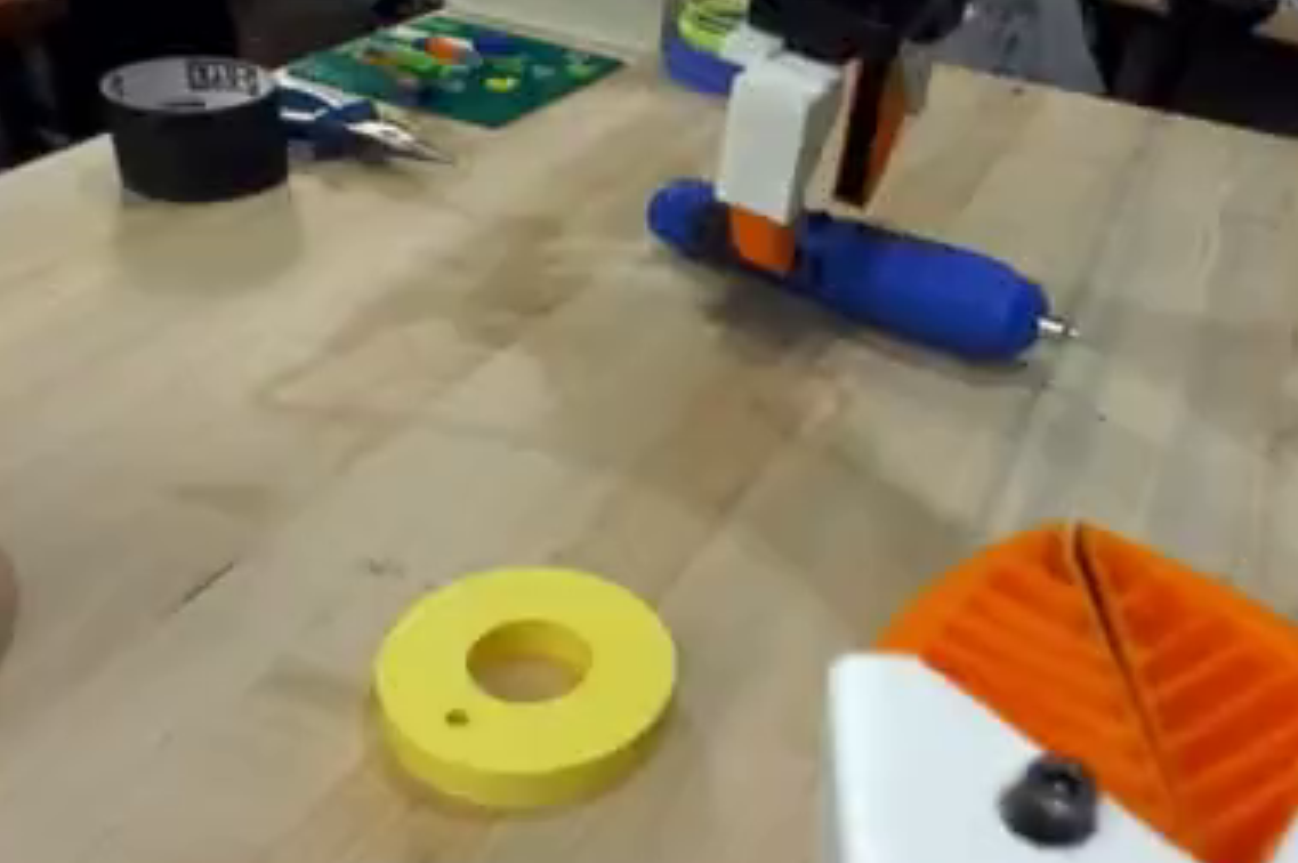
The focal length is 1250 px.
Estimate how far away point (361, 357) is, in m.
0.537
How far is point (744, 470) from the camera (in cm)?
49.5
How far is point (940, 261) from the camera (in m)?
0.570
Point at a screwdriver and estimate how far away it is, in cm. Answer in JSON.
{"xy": [936, 296], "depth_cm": 56.6}
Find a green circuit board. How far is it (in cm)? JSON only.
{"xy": [488, 83], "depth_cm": 81.6}
